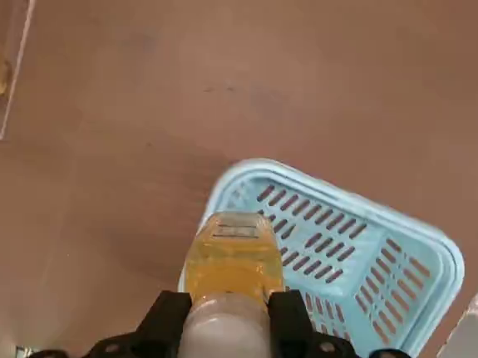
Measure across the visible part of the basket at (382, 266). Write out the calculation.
True size ~ 33.0 cm
Edge pixels: (216, 184), (442, 318)
Size in the image = sqrt((442 - 216)**2 + (318 - 184)**2) = 263 px
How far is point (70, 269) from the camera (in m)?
0.60
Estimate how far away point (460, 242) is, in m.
0.57
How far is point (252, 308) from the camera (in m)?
0.12
